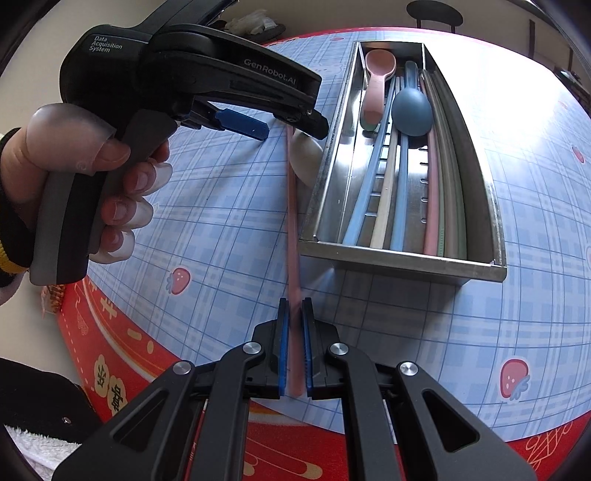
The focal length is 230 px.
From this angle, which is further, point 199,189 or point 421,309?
point 199,189

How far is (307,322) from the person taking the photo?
99 mm

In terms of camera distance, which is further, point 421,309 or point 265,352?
point 421,309

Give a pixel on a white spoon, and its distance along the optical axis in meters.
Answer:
(304, 155), 0.145 meters

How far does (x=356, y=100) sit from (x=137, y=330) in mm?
293

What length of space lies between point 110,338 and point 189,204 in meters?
0.187

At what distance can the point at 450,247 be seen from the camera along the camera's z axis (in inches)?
4.17

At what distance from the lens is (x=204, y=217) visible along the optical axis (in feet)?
0.628

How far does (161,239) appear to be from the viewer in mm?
204

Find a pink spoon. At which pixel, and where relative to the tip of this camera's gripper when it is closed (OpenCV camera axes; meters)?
[376,89], offset (0.070, -0.171, 0.024)

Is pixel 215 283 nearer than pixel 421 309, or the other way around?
pixel 421 309

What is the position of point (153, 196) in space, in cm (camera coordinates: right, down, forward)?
(-18.0, -6.3, 24.6)

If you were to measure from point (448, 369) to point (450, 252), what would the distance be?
2.56 inches

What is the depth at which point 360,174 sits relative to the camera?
0.153 metres

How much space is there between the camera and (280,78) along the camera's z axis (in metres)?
0.087

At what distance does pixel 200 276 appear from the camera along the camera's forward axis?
16.7 cm

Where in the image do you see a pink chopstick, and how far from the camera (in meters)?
(292, 222), 0.156 meters

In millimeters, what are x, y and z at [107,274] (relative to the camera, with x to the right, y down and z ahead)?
(-253, 38, 228)

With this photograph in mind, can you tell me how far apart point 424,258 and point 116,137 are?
0.143m

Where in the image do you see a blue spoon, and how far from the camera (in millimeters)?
(411, 111), 139 millimeters

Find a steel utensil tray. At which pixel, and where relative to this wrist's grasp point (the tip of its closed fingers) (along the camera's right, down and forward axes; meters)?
[402, 265], offset (0.042, -0.029, -0.045)

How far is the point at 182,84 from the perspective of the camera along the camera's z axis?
68mm
